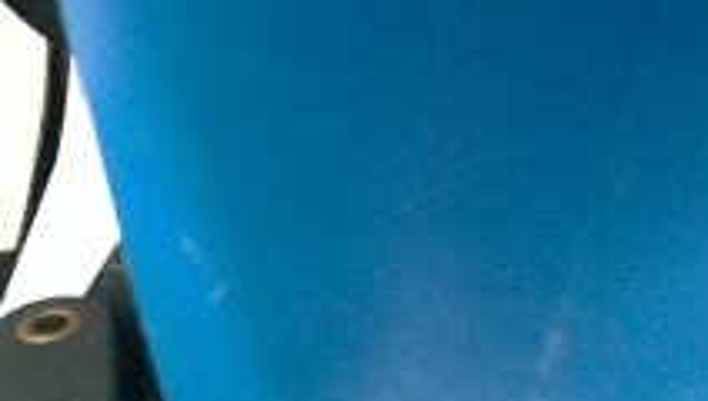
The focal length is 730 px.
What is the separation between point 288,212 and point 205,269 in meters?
0.010

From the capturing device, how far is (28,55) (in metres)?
1.263

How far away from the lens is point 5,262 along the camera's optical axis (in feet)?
1.205

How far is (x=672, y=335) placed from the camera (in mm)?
55

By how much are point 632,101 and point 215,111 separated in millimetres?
24

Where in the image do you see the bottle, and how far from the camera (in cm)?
[495, 128], 4.3 cm

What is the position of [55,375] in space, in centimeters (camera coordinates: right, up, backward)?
(-2.9, -1.7, -7.0)

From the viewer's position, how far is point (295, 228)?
0.049 meters

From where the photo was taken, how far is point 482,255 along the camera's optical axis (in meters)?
0.049

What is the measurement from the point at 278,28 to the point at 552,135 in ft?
0.056

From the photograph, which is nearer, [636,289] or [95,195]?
[636,289]

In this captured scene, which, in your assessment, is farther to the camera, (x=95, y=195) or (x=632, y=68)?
(x=95, y=195)

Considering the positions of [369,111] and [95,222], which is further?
[95,222]

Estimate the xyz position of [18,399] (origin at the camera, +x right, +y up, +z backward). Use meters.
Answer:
(-0.031, -0.018, -0.067)

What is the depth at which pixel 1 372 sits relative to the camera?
0.230 ft

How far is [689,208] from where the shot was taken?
4.7 centimetres

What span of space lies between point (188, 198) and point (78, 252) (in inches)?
8.59

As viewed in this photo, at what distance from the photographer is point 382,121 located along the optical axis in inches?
1.68
